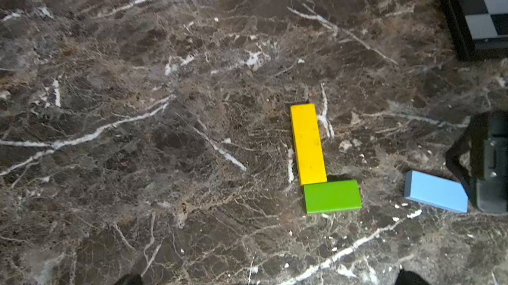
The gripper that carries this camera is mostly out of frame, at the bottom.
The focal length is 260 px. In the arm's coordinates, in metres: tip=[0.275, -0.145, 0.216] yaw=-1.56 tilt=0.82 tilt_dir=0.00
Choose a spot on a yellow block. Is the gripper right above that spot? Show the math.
Yellow block: pixel (311, 169)
Spot straight below the gripper: (265, 254)
Gap right in the picture ≈ 0.053 m
Gap up in the picture ≈ 0.083 m
Picture right, in the arm's axes = (cos(yaw), sin(yaw)) = (cos(-1.56), sin(-1.56)) = (0.011, -1.000)
Picture up, in the arm's axes = (-sin(yaw), cos(yaw)) = (1.000, 0.011)
Move = gap right × picture right + gap up × picture up = 0.053 × (0.011, -1.000) + 0.083 × (1.000, 0.011) = (0.084, -0.052) m
Target = tip + move = (0.275, -0.145) + (0.084, -0.052) = (0.359, -0.197) m
Distance to move = √(0.084² + (-0.052)²) = 0.099 m
Lined up (within 0.02 m)? 0.099 ≥ 0.02, so no
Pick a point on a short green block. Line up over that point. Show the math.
Short green block: pixel (332, 197)
Spot straight below the gripper: (265, 254)
Gap right in the picture ≈ 0.074 m
Gap up in the picture ≈ 0.054 m
Picture right, in the arm's axes = (cos(yaw), sin(yaw)) = (cos(-1.56), sin(-1.56)) = (0.011, -1.000)
Picture up, in the arm's axes = (-sin(yaw), cos(yaw)) = (1.000, 0.011)
Move = gap right × picture right + gap up × picture up = 0.074 × (0.011, -1.000) + 0.054 × (1.000, 0.011) = (0.055, -0.073) m
Target = tip + move = (0.275, -0.145) + (0.055, -0.073) = (0.330, -0.218) m
Distance to move = √(0.055² + (-0.073)²) = 0.091 m
Already lined up (within 0.02 m)? 0.091 ≥ 0.02, so no
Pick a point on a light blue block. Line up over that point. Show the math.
Light blue block: pixel (438, 192)
Spot straight below the gripper: (265, 254)
Gap right in the picture ≈ 0.190 m
Gap up in the picture ≈ 0.058 m
Picture right, in the arm's axes = (cos(yaw), sin(yaw)) = (cos(-1.56), sin(-1.56)) = (0.011, -1.000)
Picture up, in the arm's axes = (-sin(yaw), cos(yaw)) = (1.000, 0.011)
Move = gap right × picture right + gap up × picture up = 0.190 × (0.011, -1.000) + 0.058 × (1.000, 0.011) = (0.060, -0.189) m
Target = tip + move = (0.275, -0.145) + (0.060, -0.189) = (0.335, -0.334) m
Distance to move = √(0.060² + (-0.189)²) = 0.198 m
Already lined up (within 0.02 m)? 0.198 ≥ 0.02, so no
